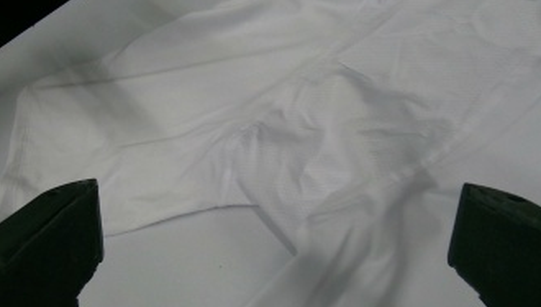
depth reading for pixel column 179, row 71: 0.30m
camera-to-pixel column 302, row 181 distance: 0.22m
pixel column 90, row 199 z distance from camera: 0.08m
